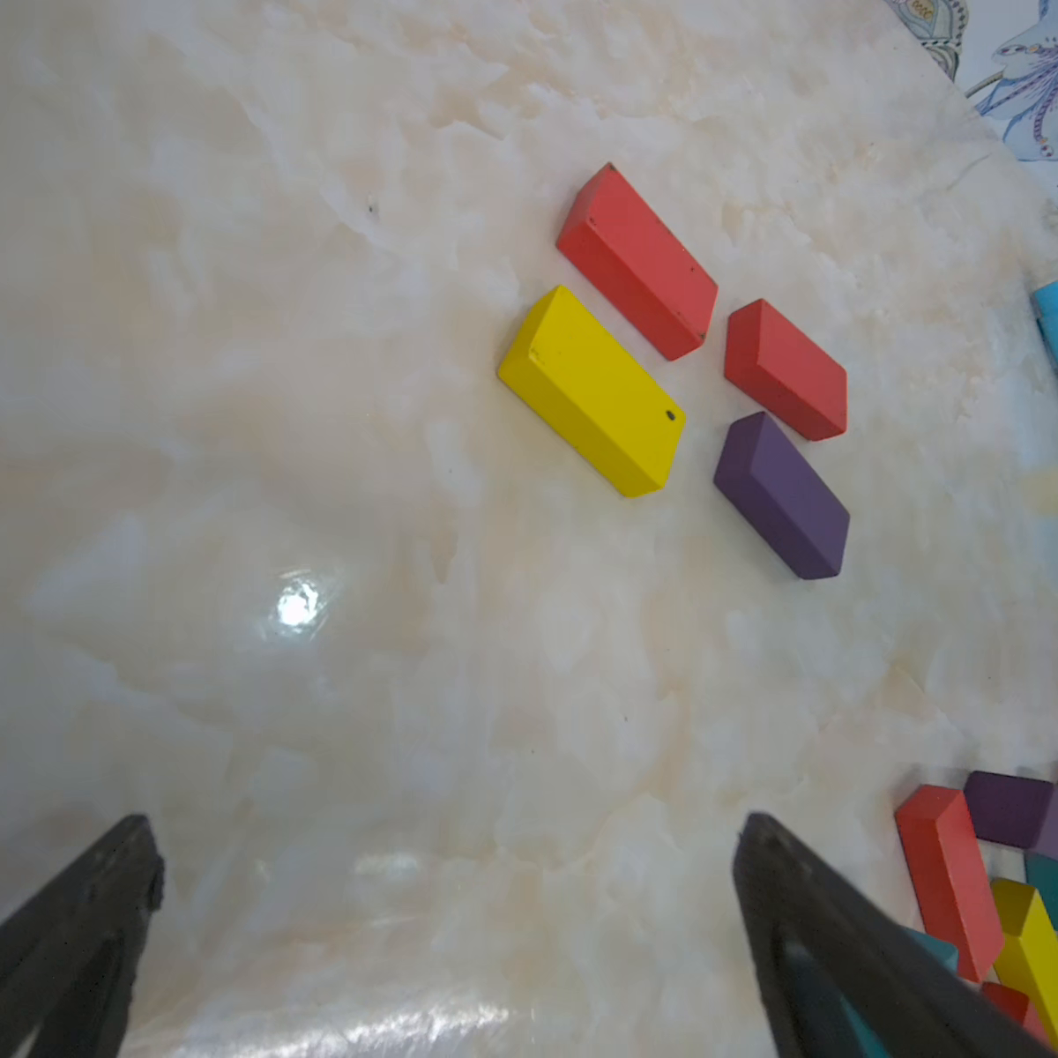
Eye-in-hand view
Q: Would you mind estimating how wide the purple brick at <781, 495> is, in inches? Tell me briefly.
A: From the image, the width of the purple brick at <781, 495> is estimated at 1.3 in.
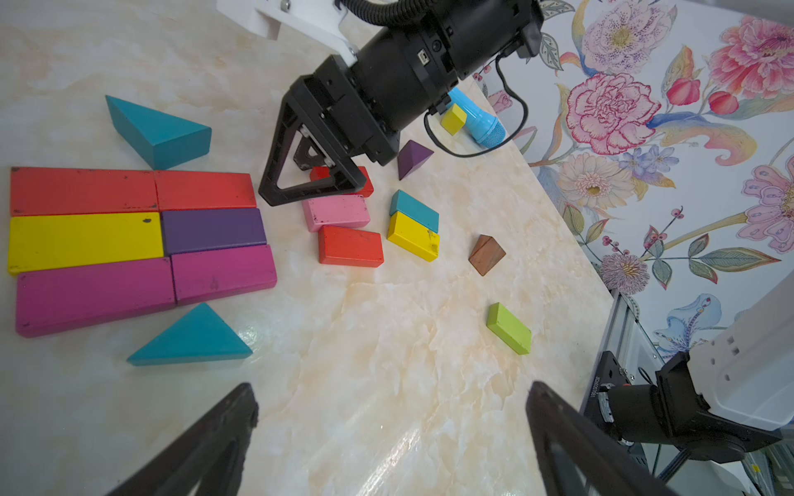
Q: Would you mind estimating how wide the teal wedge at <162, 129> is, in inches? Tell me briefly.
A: From the image, the width of the teal wedge at <162, 129> is estimated at 1.4 in.
